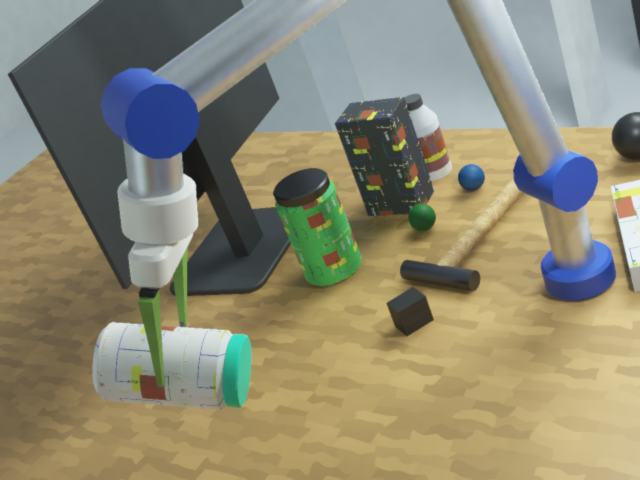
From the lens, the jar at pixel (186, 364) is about 0.96 metres away.
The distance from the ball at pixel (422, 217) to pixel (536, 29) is 2.63 metres.
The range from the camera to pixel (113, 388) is 0.98 metres.
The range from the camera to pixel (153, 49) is 1.40 metres.
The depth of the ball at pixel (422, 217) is 1.42 metres.
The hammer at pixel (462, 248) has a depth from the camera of 1.34 metres.
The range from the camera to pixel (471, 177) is 1.47 metres.
